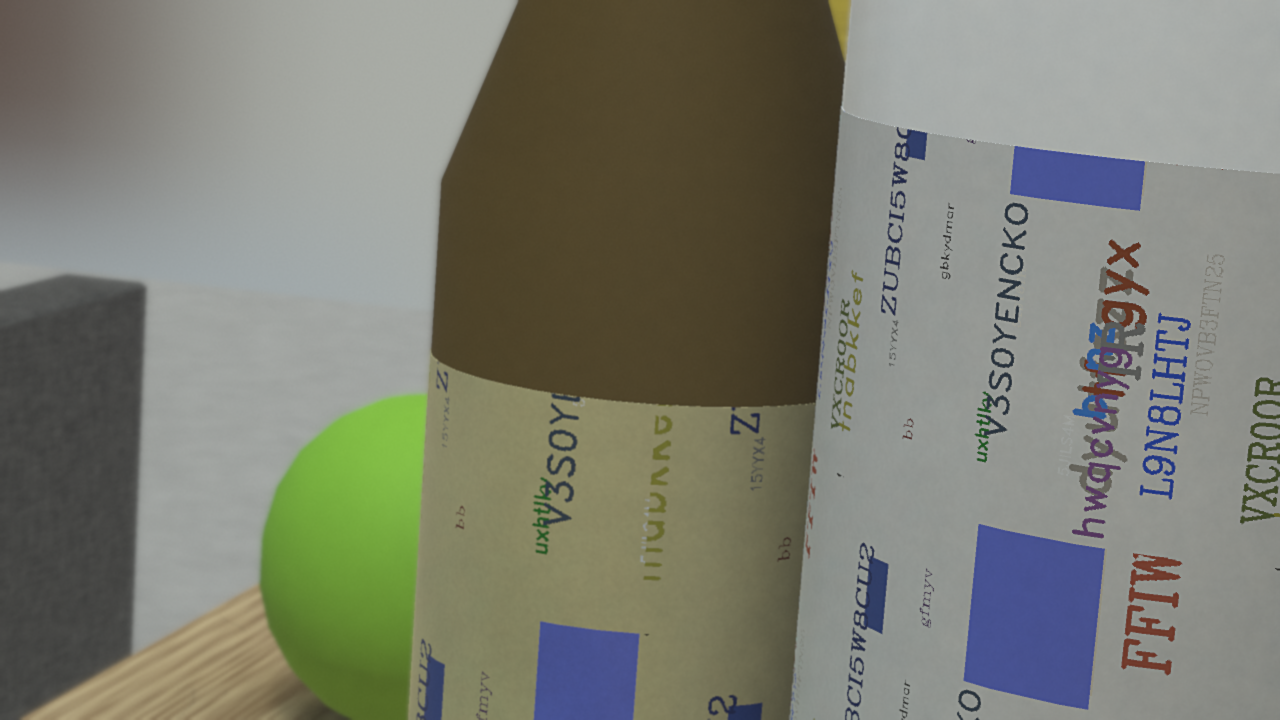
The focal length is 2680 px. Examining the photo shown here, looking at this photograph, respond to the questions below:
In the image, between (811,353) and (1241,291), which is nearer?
(1241,291)

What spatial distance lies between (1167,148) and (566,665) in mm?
115

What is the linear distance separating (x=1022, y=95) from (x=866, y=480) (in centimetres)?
4.8

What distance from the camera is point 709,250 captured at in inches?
13.07

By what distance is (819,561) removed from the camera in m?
0.306

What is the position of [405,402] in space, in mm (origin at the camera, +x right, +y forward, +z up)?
(-49, 556, -9)

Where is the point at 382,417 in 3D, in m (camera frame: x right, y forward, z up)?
(-0.053, 0.548, -0.012)

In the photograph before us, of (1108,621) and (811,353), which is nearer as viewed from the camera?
(1108,621)

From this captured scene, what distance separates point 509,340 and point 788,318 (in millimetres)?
35

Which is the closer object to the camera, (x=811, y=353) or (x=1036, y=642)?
(x=1036, y=642)

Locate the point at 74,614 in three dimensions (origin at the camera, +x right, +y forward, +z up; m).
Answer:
(-0.464, 2.198, -0.209)

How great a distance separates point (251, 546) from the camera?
10.999ft

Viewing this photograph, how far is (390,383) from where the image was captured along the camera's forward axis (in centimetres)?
450.1

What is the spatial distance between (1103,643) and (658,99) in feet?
0.317

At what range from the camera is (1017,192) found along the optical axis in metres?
0.274

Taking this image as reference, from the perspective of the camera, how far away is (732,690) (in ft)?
1.129

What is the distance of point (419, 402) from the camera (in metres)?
0.554

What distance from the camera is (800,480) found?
34.4 cm

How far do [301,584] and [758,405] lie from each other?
0.219 meters

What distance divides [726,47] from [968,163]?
6.5cm

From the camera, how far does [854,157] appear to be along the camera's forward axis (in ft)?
0.976
